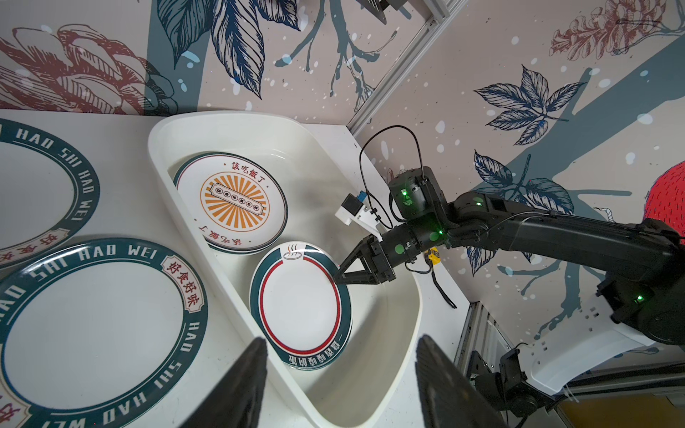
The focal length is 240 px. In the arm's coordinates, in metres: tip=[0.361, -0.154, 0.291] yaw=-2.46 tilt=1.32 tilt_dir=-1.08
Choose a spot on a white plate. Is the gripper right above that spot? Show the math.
White plate: pixel (234, 198)
Where the gripper would land: (190, 421)
Error right in the picture ≈ -0.047 m (measured in the arm's xy plane; from this camera angle, the point appears right of the landing spot)
Error up in the picture ≈ 0.272 m
Picture right, in the arm's axes = (cos(yaw), sin(yaw)) = (cos(-2.46), sin(-2.46)) = (-0.777, -0.630)
Picture up, in the arm's axes = (-sin(yaw), cos(yaw)) = (0.630, -0.777)
Move = error right · picture right + error up · picture up = -0.047 · (-0.777, -0.630) + 0.272 · (0.630, -0.777) = (0.208, -0.182) m
Target = tip + move = (0.361, -0.154) + (0.208, -0.182) = (0.569, -0.336) m
Distance to move = √(0.208² + (-0.182)²) = 0.276 m
Lined up (within 0.02 m)? 0.276 ≥ 0.02, so no
